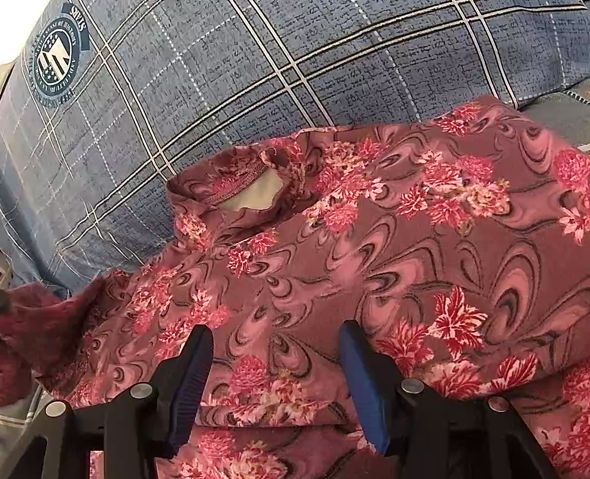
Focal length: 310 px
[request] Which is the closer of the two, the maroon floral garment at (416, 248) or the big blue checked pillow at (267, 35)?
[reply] Pretty sure it's the maroon floral garment.
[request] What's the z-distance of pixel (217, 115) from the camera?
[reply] 0.229 meters or so.
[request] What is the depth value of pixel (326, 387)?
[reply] Looks like 0.103 meters.
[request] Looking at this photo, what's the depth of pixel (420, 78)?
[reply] 0.180 meters.
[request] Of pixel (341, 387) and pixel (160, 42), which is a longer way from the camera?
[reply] Pixel (160, 42).
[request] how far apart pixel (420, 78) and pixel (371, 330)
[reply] Looks like 0.173 meters.
